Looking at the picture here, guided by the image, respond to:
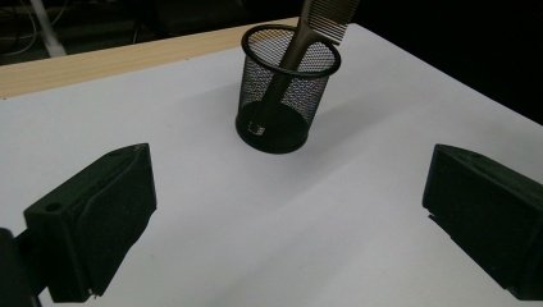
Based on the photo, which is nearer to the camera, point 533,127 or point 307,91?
point 307,91

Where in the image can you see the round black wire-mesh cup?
(286,96)

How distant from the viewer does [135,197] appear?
0.08m

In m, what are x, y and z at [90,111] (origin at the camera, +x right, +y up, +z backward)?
(-0.187, 0.043, -0.285)

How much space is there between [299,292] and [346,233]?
0.07m

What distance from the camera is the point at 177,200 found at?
0.773ft

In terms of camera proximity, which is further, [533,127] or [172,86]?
[533,127]

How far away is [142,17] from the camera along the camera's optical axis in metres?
0.94

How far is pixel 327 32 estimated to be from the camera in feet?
0.86

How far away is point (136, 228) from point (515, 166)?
1.460 ft

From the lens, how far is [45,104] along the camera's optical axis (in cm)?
28.1

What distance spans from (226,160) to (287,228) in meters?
0.09

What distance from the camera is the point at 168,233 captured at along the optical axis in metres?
0.21

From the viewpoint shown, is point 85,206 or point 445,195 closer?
point 85,206

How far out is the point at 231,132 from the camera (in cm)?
30.2

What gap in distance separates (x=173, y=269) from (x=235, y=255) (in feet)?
0.15

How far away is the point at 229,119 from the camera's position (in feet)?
1.04

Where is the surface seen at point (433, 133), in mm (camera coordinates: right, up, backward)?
(216, 27, -369)
